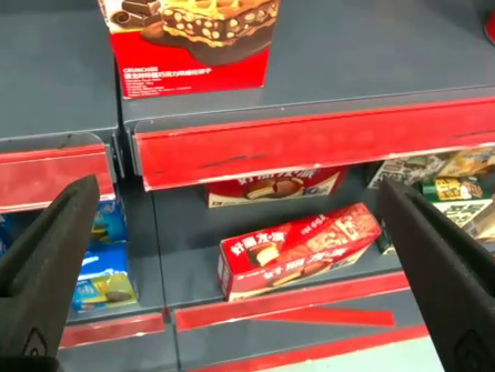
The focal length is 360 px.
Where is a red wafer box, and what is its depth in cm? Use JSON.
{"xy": [274, 255], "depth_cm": 47.7}
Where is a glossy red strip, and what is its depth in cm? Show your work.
Pixel: (250, 148)
Edge pixels: (353, 112), (358, 162)
Size in the image = √((358 - 353)² + (162 - 112)²) = 50 px
Real size ≈ 3.4 cm
Distance = focal length × real size / size in the image = 360 × 3.4 / 50 = 24.5 cm
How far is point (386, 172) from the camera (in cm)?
58.5
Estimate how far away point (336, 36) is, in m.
0.268
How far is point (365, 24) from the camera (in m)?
0.277
